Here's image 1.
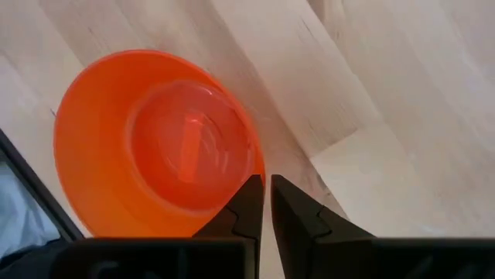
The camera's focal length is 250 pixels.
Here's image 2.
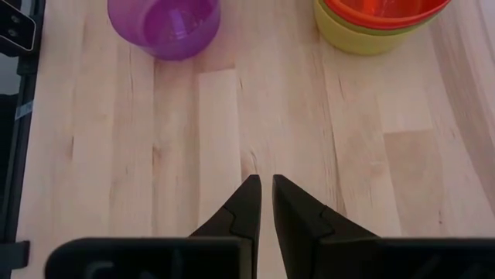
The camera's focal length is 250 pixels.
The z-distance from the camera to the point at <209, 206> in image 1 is 16 centimeters.
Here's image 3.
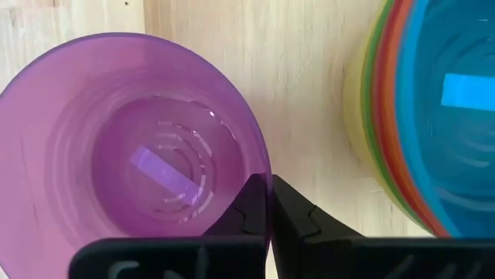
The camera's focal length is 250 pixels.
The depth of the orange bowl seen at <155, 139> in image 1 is 16 centimeters.
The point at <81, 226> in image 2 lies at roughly 25 centimeters from the camera.
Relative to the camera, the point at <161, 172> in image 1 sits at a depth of 16 centimeters.
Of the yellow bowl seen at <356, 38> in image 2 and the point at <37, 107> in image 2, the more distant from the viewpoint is the point at <37, 107> in image 2.
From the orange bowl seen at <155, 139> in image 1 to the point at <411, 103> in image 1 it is 15 centimeters.
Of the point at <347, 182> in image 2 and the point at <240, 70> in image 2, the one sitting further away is the point at <240, 70> in image 2.
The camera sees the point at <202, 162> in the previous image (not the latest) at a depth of 25 centimeters.
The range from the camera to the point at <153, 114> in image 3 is 13 centimeters.
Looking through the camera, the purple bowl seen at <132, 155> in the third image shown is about 13 centimeters away.
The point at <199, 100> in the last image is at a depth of 12 centimeters.
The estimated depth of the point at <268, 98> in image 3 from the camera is 13 centimeters.
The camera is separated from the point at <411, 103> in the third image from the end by 13 centimeters.
